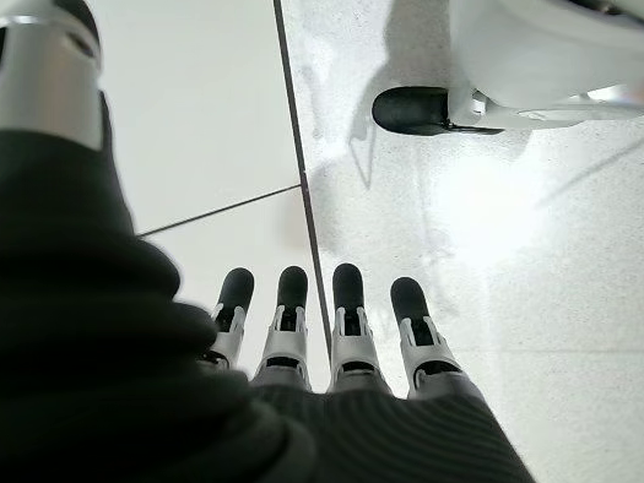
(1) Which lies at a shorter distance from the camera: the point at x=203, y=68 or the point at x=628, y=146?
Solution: point at x=203, y=68
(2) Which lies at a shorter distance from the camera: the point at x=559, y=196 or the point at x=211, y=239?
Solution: point at x=211, y=239
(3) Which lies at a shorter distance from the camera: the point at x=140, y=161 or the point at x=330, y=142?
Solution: point at x=140, y=161
